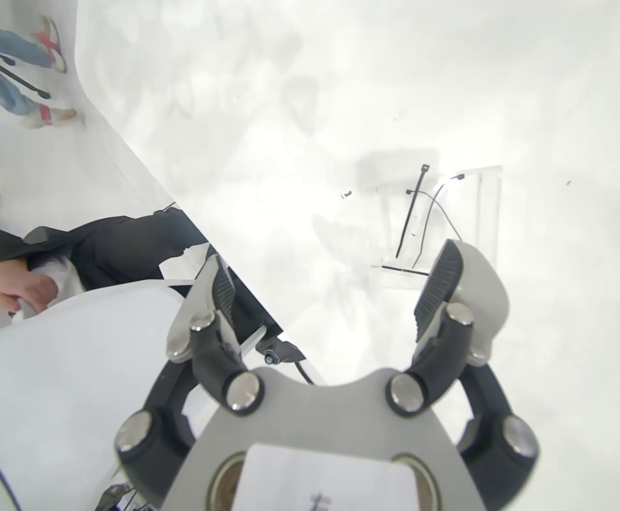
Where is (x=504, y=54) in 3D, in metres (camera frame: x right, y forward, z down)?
(0.126, 0.154, -0.132)

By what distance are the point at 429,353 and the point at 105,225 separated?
3.368ft

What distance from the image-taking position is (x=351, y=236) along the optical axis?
234 mm

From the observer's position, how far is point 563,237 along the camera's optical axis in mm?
166

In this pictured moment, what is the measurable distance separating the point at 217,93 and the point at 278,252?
205 millimetres

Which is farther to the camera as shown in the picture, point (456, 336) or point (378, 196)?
point (378, 196)

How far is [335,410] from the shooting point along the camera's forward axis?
0.185ft

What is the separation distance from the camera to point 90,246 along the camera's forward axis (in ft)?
2.280

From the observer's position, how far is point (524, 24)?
14.6 cm

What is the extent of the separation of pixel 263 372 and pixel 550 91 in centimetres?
24.0

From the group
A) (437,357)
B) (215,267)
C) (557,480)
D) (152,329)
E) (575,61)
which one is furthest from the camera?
(152,329)

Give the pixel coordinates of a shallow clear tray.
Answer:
(488, 204)

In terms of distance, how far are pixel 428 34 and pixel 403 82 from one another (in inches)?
1.33

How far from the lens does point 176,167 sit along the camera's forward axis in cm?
31.7

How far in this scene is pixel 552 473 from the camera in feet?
0.692

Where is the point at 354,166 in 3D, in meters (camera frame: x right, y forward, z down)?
(0.026, 0.215, -0.073)

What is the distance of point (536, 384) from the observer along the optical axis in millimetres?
198

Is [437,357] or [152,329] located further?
[152,329]
